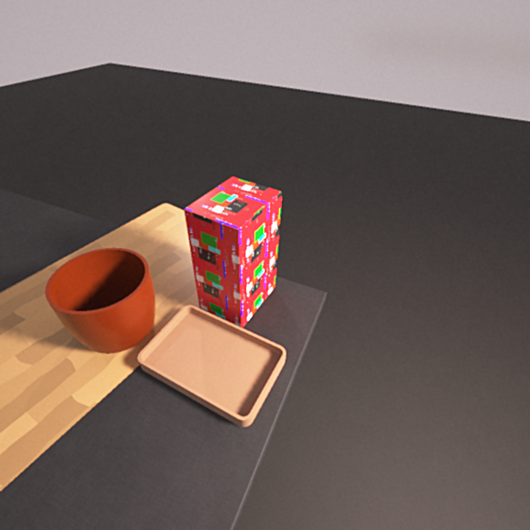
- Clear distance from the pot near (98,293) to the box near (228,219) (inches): 2.5
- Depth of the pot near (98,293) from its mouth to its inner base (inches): 4.1
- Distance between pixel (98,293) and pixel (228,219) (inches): 11.2
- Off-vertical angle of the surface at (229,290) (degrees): 0
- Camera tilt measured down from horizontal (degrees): 42
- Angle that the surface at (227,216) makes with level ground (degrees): 0
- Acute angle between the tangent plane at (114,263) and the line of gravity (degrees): 2
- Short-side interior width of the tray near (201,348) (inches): 4.4
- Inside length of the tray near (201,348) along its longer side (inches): 7.0
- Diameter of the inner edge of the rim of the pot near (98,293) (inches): 4.9
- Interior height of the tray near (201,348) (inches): 0.7
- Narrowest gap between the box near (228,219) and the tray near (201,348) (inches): 0.5
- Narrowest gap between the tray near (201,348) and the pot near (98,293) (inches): 0.8
